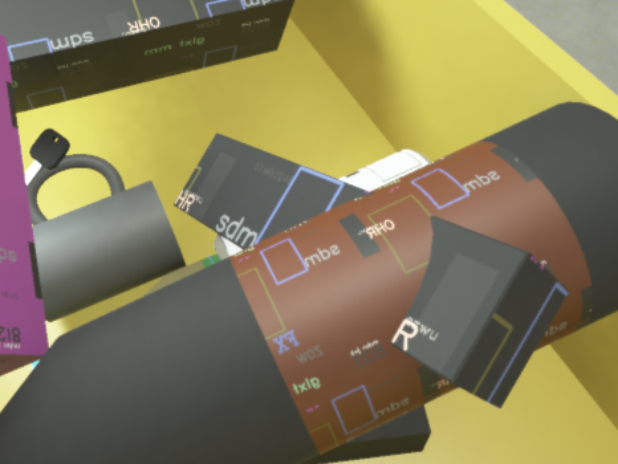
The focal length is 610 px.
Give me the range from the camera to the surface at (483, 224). 22.6 cm
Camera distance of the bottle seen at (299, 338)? 21.5 cm
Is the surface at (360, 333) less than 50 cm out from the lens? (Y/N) Y
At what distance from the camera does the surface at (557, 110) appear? 25.9 cm
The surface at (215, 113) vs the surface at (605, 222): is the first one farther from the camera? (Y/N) Y
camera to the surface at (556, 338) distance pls 24.8 cm
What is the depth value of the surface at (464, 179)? 23.8 cm
